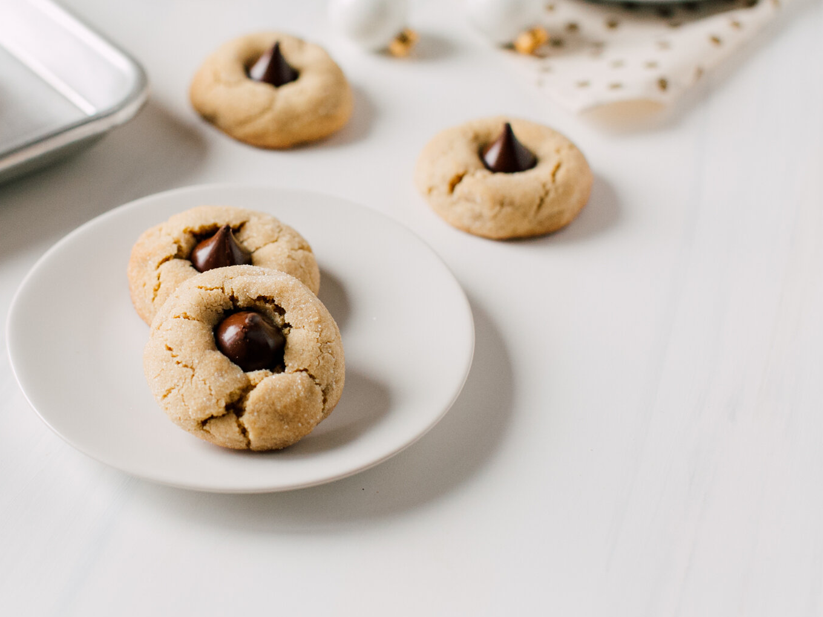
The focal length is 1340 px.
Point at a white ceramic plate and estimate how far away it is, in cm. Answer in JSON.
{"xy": [356, 289], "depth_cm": 43.1}
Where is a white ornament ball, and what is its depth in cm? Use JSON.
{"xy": [504, 0], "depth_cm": 53.7}
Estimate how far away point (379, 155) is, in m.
0.504
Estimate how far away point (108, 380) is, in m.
0.400
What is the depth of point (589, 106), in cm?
50.9
